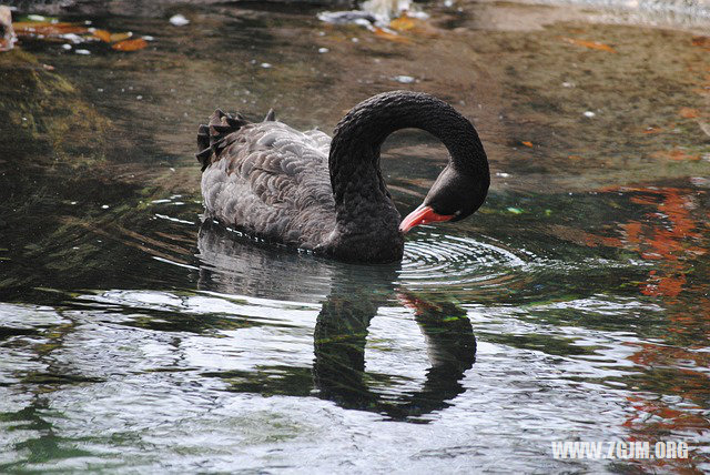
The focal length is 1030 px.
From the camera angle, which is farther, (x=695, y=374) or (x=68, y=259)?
(x=68, y=259)

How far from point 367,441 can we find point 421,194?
3388mm

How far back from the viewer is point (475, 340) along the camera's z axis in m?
4.51

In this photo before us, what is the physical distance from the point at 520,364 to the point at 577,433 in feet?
2.02

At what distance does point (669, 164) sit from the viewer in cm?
757

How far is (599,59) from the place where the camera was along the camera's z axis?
10.8 m

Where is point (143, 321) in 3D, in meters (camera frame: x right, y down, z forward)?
(-0.92, 0.36, 4.48)

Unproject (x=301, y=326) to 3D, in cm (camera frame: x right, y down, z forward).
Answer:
(-24, 40, 457)

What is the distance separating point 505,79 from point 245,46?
270 centimetres

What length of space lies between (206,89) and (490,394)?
5.64 meters

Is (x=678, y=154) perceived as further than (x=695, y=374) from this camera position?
Yes

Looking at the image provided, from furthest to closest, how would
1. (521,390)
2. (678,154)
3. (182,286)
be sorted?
1. (678,154)
2. (182,286)
3. (521,390)

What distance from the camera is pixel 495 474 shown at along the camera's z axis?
3.39 meters

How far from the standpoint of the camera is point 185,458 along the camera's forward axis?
11.1ft

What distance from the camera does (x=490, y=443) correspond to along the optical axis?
3.59m

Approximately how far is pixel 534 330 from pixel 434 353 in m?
0.53

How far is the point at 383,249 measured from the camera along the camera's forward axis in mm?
5609

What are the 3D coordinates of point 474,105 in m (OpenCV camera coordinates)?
(1.05, -1.15, 9.02)

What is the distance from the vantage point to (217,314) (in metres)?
4.64

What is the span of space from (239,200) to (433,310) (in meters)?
1.76

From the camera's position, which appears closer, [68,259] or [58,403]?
[58,403]

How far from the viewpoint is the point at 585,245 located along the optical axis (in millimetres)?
5887

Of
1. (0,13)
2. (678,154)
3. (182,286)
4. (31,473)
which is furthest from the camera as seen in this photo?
(0,13)
